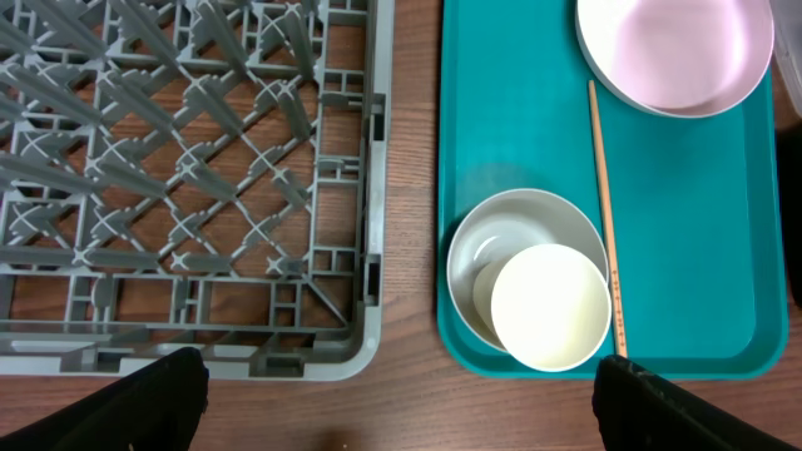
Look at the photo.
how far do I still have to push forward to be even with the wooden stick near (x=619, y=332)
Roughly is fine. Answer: 8in
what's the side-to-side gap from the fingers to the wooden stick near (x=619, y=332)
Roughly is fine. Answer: right: 7in
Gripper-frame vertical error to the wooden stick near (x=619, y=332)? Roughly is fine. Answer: down: 6in
